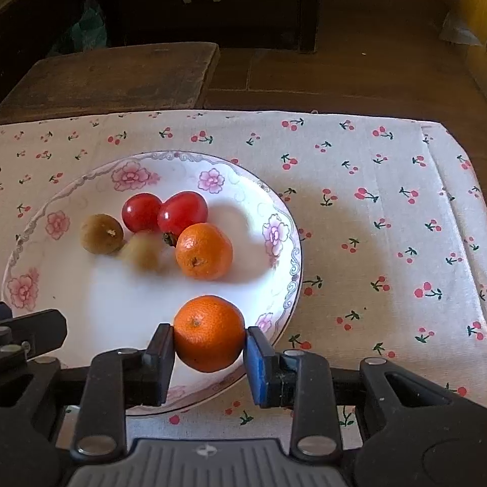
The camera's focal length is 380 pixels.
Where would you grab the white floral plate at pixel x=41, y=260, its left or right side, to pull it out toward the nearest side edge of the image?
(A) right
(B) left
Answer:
B
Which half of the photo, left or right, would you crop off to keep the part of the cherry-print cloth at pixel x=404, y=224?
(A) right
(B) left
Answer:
B
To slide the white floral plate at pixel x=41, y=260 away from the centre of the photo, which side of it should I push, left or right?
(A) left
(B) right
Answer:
B
